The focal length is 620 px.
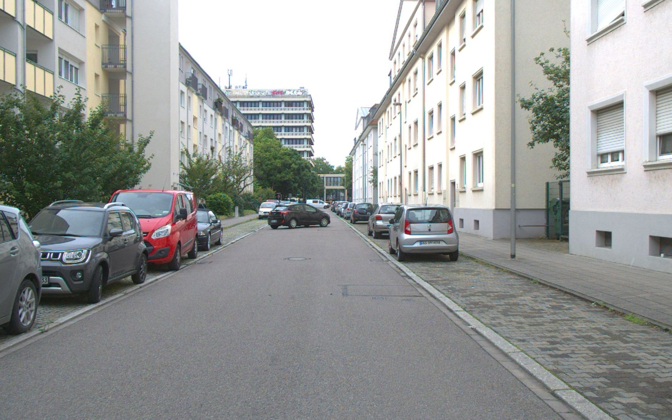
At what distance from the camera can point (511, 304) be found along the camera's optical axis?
366 inches

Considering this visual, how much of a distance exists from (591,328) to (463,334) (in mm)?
1612

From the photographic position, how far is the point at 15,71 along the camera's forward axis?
26223 millimetres

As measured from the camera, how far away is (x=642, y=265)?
1258 centimetres

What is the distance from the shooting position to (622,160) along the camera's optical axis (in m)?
13.9

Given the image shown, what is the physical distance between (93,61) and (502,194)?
24693mm

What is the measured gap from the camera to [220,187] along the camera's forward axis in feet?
194

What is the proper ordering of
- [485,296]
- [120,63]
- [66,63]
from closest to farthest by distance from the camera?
1. [485,296]
2. [66,63]
3. [120,63]

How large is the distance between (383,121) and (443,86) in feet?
97.3

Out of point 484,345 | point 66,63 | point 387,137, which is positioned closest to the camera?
point 484,345

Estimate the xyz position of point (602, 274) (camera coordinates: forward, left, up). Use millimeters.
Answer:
(11829, -5123, -1184)

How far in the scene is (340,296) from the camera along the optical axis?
33.9 feet

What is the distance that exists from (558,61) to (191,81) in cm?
4673

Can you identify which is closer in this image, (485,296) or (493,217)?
(485,296)

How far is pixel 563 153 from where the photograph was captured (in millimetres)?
22126

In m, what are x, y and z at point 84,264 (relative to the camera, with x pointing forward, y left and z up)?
(9.89, 4.05, -0.83)

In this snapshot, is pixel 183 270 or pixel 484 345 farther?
pixel 183 270

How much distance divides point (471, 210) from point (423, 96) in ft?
44.1

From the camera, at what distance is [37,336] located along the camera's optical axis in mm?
7603

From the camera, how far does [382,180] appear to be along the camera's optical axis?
205 ft

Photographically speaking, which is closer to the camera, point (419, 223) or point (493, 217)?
point (419, 223)

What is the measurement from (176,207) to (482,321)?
9.85 metres

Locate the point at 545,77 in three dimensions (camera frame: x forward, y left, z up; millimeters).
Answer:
(22502, -7683, 4640)
